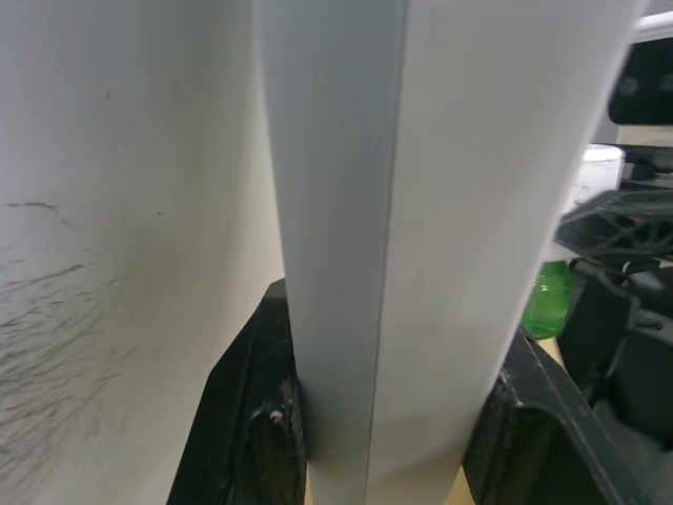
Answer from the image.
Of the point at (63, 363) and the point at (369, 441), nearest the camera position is the point at (369, 441).
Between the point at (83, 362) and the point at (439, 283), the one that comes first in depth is the point at (439, 283).
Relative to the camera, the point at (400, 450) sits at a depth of 0.063 meters.
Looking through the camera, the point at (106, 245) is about 0.089 meters away.
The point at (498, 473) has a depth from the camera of 0.059 meters.
